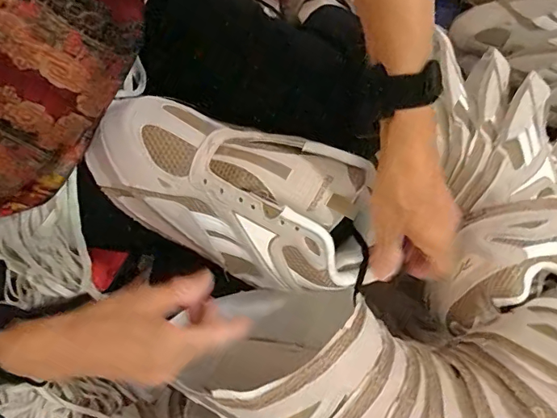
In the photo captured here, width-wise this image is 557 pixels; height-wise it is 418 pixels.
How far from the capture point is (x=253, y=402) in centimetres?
33.4

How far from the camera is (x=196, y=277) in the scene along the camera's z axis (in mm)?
351

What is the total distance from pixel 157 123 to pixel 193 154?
0.038 metres

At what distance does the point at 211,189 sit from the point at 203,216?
27mm

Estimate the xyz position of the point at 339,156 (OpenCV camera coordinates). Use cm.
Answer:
(4.9, -4.2, 37.6)

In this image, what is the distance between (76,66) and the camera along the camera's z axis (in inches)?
11.06

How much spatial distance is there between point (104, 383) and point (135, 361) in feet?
1.317

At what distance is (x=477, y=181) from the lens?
0.452 metres

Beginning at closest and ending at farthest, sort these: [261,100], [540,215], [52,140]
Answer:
[52,140] < [540,215] < [261,100]

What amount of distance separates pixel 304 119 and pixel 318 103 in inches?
0.87

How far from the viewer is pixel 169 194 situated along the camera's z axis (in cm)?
37.7

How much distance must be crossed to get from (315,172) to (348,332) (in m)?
0.123

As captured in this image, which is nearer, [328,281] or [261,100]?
[328,281]

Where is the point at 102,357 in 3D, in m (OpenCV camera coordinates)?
(-0.117, 0.099, 0.312)

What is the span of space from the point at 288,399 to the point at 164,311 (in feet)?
0.354

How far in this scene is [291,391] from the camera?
32.7 centimetres

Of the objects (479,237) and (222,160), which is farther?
(479,237)

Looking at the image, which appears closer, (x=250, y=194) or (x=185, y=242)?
(x=250, y=194)

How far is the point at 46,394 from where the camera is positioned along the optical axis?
627 millimetres

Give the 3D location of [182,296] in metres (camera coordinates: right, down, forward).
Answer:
(-0.070, 0.064, 0.344)

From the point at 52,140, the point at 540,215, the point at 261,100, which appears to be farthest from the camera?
the point at 261,100

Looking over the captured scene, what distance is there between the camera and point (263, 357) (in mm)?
455

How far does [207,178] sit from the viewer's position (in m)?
0.366
